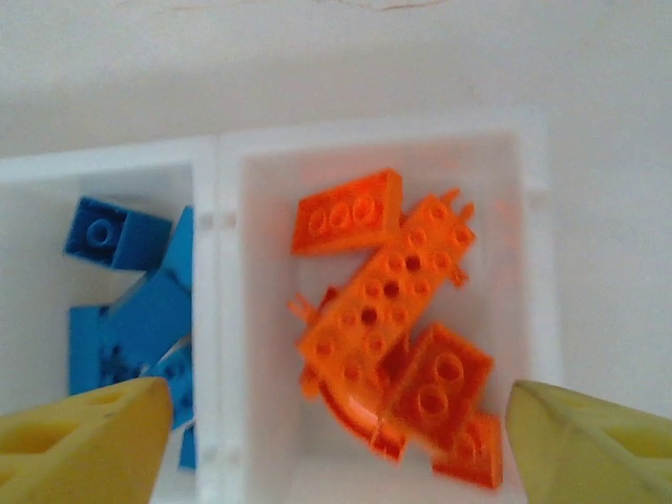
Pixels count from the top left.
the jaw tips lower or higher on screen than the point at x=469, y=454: higher
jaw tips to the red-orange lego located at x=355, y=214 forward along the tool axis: 106 mm
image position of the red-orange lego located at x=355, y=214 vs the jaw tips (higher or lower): higher
